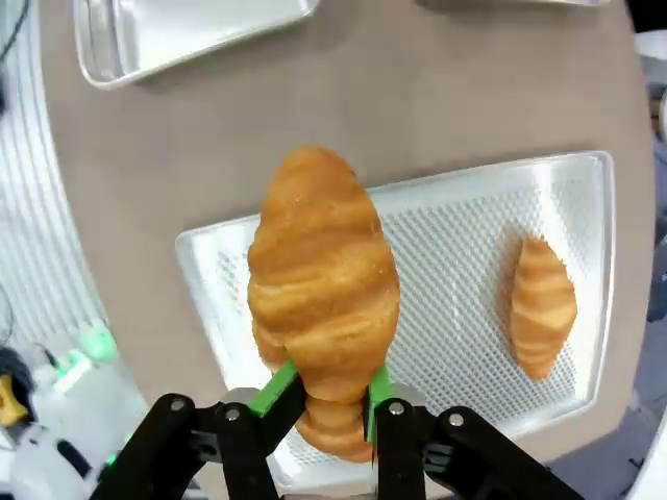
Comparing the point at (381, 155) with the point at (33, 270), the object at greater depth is the point at (33, 270).
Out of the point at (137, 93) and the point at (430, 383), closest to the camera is the point at (137, 93).
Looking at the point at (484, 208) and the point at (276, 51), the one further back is the point at (484, 208).
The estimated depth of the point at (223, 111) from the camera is 27.8 centimeters.
